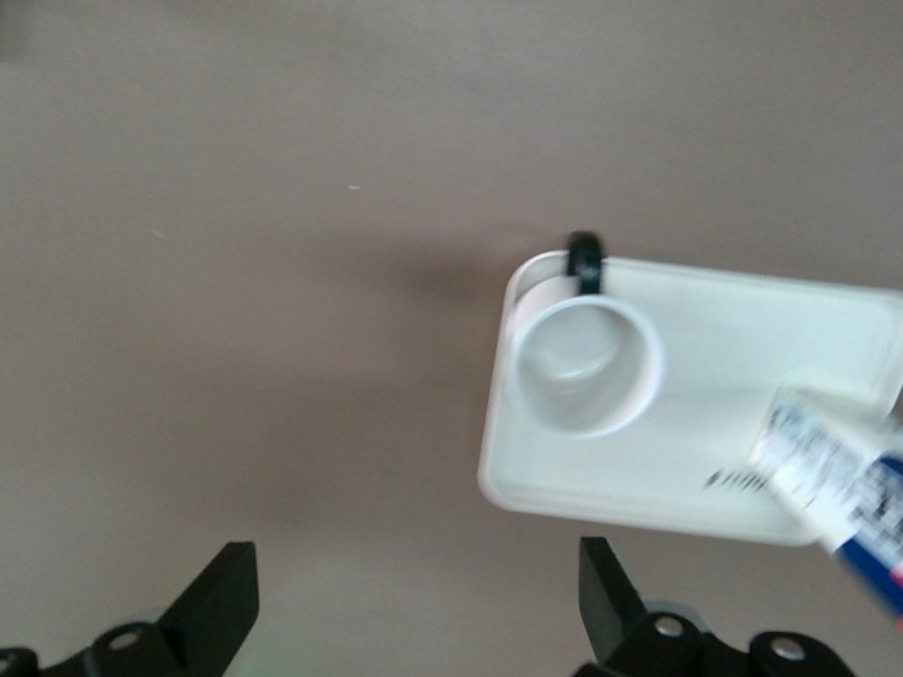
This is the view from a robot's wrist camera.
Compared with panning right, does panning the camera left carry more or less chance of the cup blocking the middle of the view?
Less
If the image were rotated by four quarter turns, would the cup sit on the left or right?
Right
